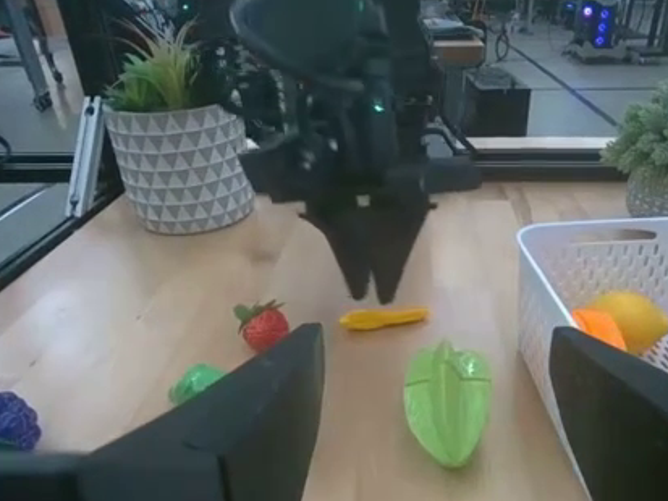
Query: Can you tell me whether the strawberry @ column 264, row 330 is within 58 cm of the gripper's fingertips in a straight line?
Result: Yes
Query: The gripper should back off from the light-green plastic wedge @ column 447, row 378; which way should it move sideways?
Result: Left
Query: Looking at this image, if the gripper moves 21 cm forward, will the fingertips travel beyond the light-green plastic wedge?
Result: Yes
